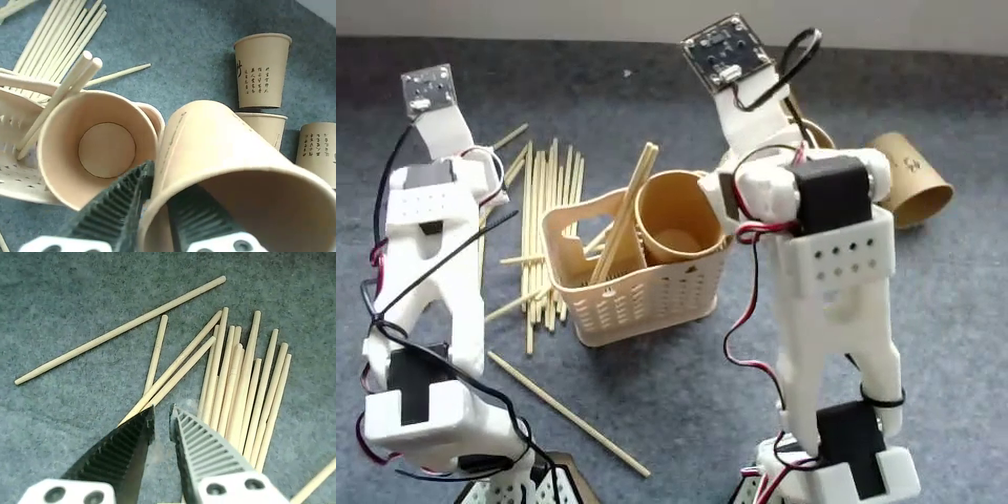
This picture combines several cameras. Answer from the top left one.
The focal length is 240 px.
Work out how far pixel (127, 21) is from the camera's viewpoint. 36.3 centimetres
dist pixel (46, 59) to pixel (169, 82)? 17.5 centimetres
What depth would a depth sensor at the camera report for pixel (239, 16)? 39.0 centimetres
